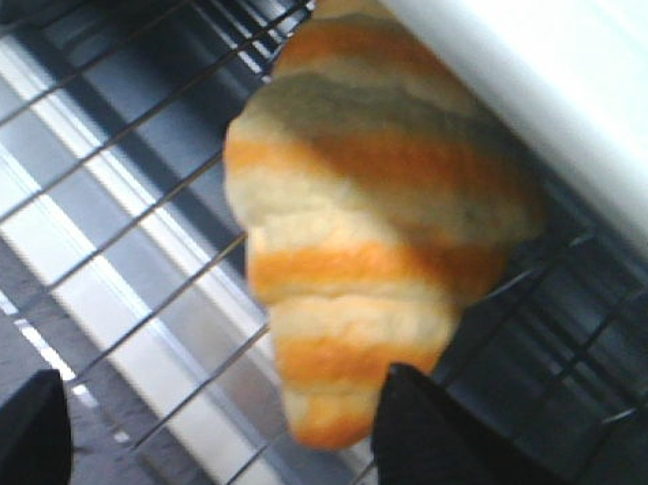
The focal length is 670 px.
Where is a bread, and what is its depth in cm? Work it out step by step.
Pixel: (382, 195)
Edge pixels: (234, 120), (454, 332)
Size in the image = sqrt((454 - 234)^2 + (332 - 120)^2) = 306 px
True size: about 7.9 cm
Distance from the camera = focal length * true size / size in the image = 670 * 7.9 / 306 = 17.3 cm
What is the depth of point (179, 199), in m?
0.234
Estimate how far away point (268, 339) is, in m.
0.223
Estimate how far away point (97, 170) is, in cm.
23.0
